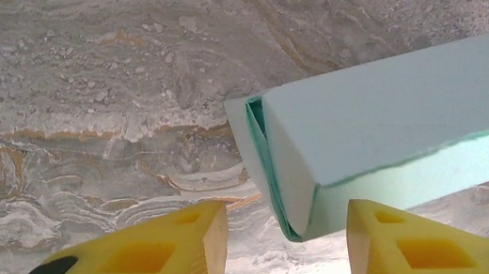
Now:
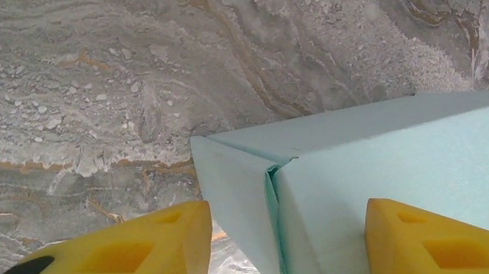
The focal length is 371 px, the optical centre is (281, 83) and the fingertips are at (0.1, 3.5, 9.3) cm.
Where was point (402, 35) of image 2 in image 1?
out of view
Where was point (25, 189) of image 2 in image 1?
[85, 154]
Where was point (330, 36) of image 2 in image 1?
out of view
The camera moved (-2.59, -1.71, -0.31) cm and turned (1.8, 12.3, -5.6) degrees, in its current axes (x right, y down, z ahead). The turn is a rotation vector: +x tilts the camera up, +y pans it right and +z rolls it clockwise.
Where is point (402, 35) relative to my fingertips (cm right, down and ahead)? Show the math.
Same point in image 1: out of view, so can't triangulate
Estimated depth ≈ 25.3 cm
Right of the camera ≈ 8.4 cm
Down from the camera ≈ -3.3 cm
From the fingertips = (right, down, depth) − fingertips = (8.4, -3.3, 25.3) − (0.1, 3.5, 9.3) = (8.3, -6.8, 16.0) cm
Would closing now pinch that exact spot? no
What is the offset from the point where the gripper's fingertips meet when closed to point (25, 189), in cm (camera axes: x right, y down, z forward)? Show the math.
Same point in image 1: (85, 154)
Lens distortion: small
With the camera's turn undone = (85, 154) rotated by (-1.8, -12.3, 5.6) degrees = (-42, 151)
Disparity in x = -42 − 25 = -67 px
Pixels from centre = -42 − 281 = -323 px
Depth = (focal length × move right − pixels from centre × move ahead) ÷ disparity = (371 × (-2.59) − (-323) × (-0.31)) ÷ (-67) = (-960.89 − 100.13) ÷ (-67) = -1061.02 ÷ (-67) = 15.8 cm
Right of the camera ≈ -11.1 cm
Down from the camera ≈ 4.6 cm
From the fingertips = (right, down, depth) − fingertips = (-11.1, 4.6, 15.8) − (0.1, 3.5, 9.3) = (-11.2, 1.1, 6.5) cm
Would closing now pinch that exact spot? no
